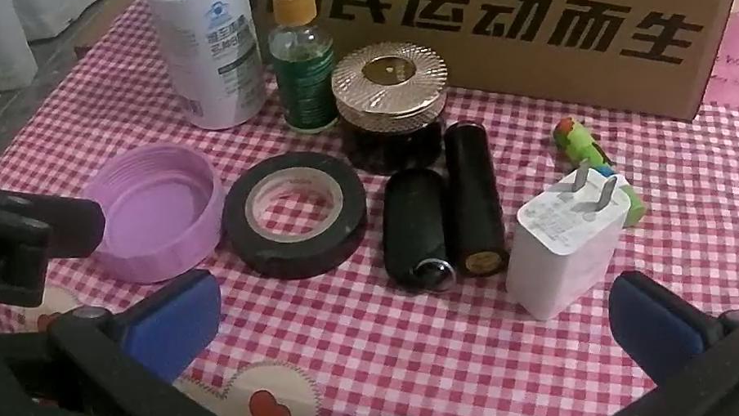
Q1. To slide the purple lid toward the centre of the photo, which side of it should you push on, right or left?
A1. left

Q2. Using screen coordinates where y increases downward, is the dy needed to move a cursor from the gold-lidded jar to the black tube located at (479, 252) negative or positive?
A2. positive

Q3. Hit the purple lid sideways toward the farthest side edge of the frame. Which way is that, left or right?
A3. right

